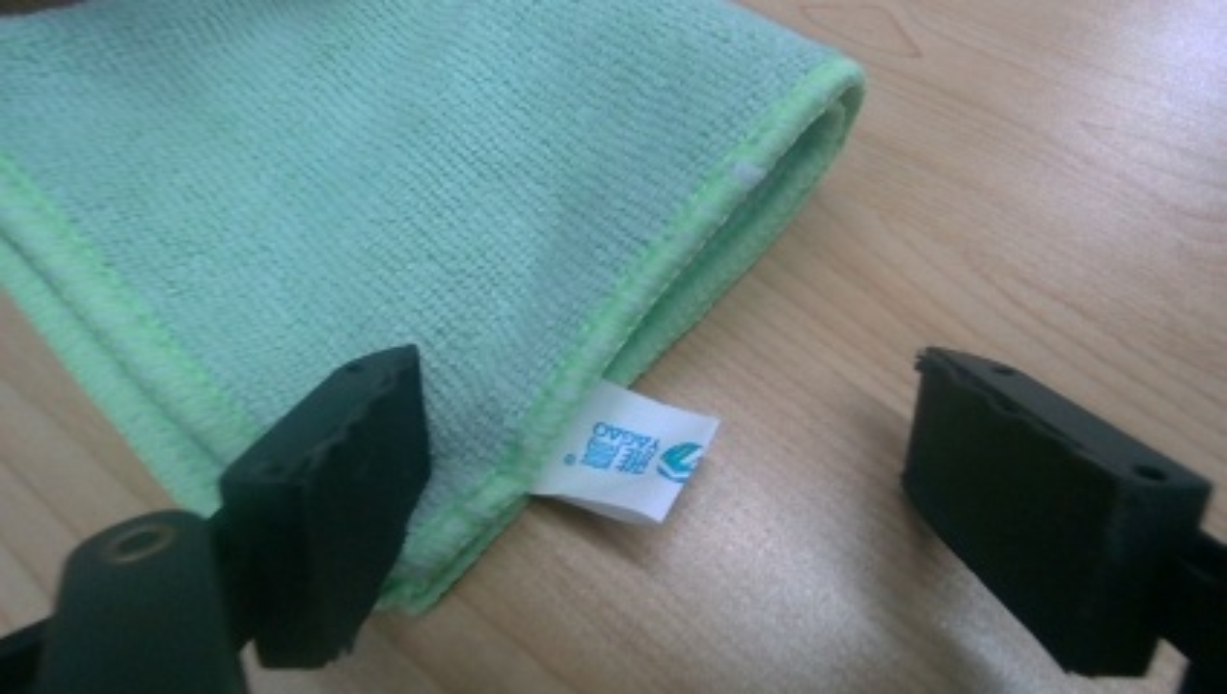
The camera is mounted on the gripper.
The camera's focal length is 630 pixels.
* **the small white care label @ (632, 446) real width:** 0.7 inches
